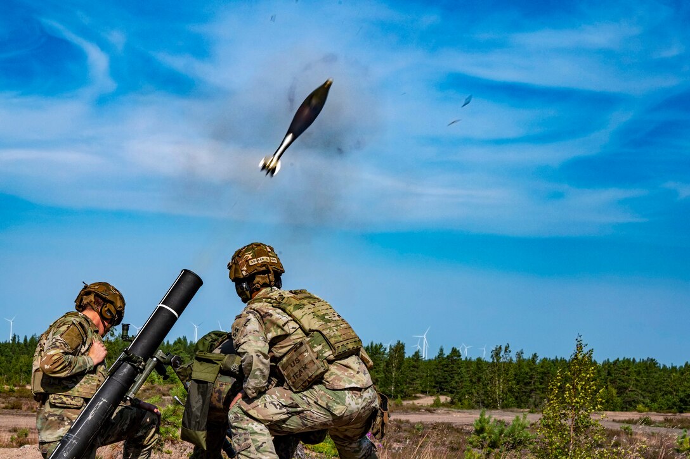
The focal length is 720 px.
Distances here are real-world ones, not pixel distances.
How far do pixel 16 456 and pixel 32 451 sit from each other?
490 millimetres

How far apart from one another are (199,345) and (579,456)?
22.4ft

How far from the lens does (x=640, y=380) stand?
207 ft

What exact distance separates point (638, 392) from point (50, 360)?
63.3m

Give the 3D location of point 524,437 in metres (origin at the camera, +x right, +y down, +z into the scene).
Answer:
(4.84, 5.61, 19.28)

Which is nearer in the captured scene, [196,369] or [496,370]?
[196,369]

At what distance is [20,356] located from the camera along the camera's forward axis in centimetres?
6581

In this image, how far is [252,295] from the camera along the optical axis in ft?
24.9

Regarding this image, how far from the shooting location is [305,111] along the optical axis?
11133mm

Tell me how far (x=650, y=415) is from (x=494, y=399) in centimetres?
1563

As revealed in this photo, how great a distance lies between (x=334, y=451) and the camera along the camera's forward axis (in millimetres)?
13023

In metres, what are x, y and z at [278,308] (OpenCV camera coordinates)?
(-0.67, 0.79, 7.16)

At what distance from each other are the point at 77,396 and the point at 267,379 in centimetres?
221

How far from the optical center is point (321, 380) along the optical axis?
696 cm

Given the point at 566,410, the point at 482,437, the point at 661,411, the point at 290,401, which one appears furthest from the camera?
the point at 661,411

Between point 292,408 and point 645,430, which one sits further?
point 645,430

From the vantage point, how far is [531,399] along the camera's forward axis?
60.6m

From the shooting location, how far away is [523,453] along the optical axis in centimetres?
2067

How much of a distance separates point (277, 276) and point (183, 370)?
4.67 ft

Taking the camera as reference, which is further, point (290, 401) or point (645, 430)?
point (645, 430)

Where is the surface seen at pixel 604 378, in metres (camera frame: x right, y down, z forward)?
(22.93, 13.19, 63.41)

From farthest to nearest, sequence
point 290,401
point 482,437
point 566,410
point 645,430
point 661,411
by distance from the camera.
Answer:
point 661,411
point 645,430
point 482,437
point 566,410
point 290,401

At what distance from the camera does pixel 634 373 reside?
209ft
